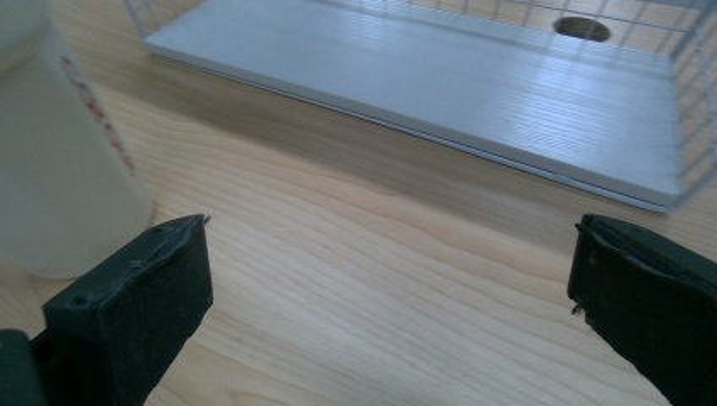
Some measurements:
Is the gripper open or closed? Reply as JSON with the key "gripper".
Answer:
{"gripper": "open"}
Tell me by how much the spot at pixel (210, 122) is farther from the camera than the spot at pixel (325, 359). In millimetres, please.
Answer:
100 millimetres
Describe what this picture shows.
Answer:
A gripper's two dark jaws are over a light wooden table, with a white rounded object with red markings on the left and a flat grey board and white wire mesh at the back.
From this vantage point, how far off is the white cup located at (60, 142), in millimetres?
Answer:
140 millimetres
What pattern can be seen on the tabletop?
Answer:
Light wood grain
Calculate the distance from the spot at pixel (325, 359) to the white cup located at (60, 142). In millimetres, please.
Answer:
137 millimetres
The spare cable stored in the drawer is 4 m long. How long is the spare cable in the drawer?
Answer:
4 m
